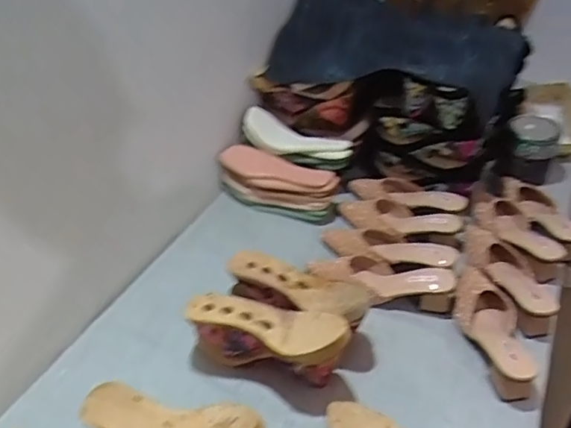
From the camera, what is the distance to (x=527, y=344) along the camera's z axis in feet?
2.709

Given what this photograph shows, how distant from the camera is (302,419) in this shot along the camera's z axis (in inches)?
29.47

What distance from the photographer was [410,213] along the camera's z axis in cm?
107.7

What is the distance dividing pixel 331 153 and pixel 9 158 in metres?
0.621

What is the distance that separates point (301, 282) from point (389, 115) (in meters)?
0.431

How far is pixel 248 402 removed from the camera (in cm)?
78.4

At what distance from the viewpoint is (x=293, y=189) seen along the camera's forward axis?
3.587 feet

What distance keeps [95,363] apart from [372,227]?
1.902ft

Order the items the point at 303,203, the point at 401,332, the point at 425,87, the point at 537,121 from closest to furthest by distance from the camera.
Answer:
the point at 401,332
the point at 425,87
the point at 303,203
the point at 537,121

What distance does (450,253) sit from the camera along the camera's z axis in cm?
92.8

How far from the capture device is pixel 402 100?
1.014 metres

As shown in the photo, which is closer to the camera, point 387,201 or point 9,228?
point 9,228

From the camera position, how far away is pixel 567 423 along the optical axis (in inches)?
60.67

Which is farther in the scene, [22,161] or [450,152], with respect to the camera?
[450,152]

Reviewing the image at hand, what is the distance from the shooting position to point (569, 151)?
120.7cm

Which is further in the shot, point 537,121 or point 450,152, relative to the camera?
point 537,121

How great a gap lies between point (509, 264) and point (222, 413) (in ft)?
1.968

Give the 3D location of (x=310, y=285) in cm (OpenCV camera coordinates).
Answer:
(4.1, 11.7, 84.0)

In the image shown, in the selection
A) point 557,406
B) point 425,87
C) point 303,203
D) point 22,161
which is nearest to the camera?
point 22,161

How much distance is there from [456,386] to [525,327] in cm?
16.2

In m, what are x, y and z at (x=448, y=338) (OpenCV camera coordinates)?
(0.267, 0.204, 0.846)

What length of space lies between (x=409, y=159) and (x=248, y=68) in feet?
1.336

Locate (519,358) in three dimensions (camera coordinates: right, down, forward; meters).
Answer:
(0.345, 0.212, 0.759)
